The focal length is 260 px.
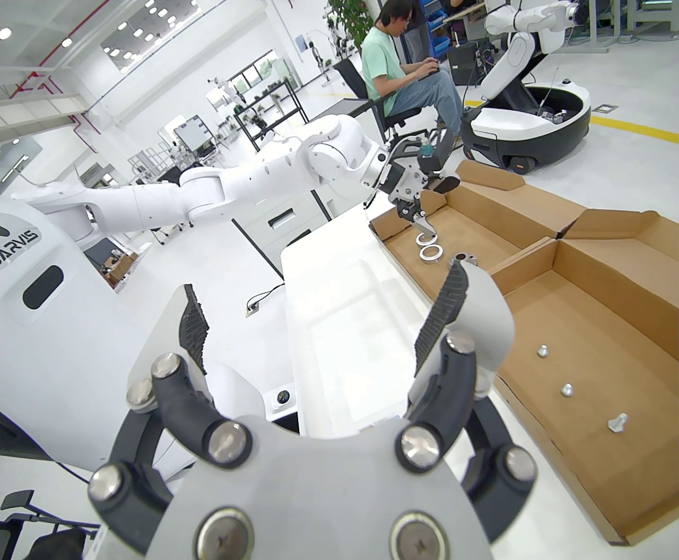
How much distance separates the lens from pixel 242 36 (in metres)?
4.568

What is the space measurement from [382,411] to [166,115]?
6.547 m

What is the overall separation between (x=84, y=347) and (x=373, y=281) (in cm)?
52.0

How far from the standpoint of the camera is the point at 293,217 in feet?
3.708

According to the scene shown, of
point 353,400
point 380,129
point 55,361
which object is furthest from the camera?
point 380,129

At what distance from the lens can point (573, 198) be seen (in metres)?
1.277

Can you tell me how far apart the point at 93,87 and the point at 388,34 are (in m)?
5.948

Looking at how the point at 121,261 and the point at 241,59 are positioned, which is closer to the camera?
the point at 121,261

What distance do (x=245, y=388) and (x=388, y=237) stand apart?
1.638ft

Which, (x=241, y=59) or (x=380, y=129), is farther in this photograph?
(x=241, y=59)

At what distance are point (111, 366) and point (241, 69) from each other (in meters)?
6.162

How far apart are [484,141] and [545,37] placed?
1.896 feet

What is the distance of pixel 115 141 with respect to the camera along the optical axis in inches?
198.31

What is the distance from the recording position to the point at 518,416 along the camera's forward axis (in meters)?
0.302

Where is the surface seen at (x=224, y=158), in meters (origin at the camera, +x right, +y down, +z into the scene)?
(-1.889, -2.080, 4.713)

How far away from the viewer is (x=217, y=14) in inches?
170.67

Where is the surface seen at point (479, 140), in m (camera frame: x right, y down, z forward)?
(1.024, -0.864, 1.629)

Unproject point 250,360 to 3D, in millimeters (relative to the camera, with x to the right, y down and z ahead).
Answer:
(-468, 560, 1580)

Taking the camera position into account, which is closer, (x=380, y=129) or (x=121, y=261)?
(x=380, y=129)

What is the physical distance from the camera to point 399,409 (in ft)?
1.290

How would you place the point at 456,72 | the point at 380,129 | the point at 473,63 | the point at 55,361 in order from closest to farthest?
the point at 55,361 < the point at 380,129 < the point at 473,63 < the point at 456,72

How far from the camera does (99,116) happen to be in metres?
4.799

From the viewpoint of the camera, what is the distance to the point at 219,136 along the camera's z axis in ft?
16.297
